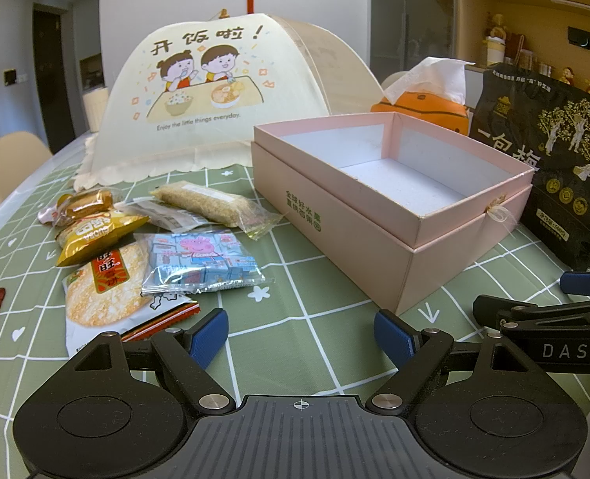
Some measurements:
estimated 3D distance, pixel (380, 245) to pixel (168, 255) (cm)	12.6
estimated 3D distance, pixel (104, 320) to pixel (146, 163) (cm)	28.1
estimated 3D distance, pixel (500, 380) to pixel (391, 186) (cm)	26.7
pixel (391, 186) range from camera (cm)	30.1
